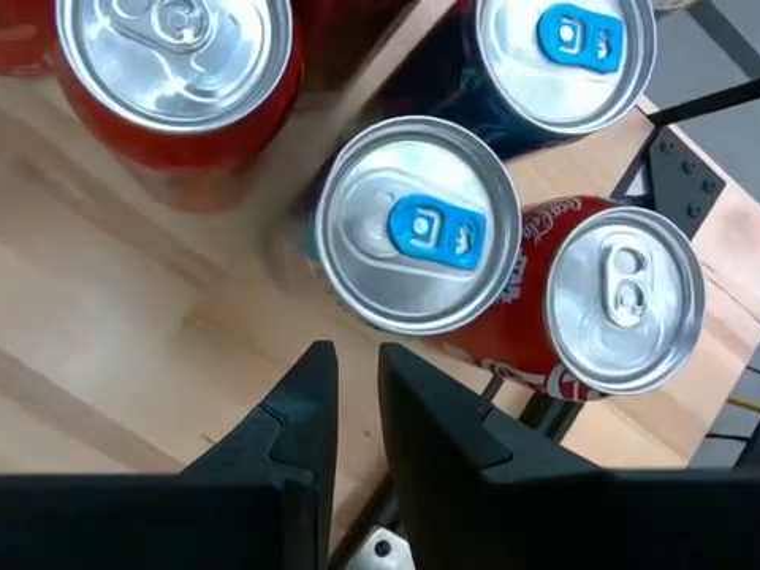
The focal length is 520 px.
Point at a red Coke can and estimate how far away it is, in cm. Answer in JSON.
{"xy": [588, 330], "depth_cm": 14.4}
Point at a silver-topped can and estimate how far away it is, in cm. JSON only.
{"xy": [398, 238], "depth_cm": 11.8}
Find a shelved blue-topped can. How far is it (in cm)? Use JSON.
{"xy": [529, 70], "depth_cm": 12.7}
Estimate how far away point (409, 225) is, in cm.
11.9
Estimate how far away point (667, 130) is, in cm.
31.0
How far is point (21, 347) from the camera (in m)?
0.27
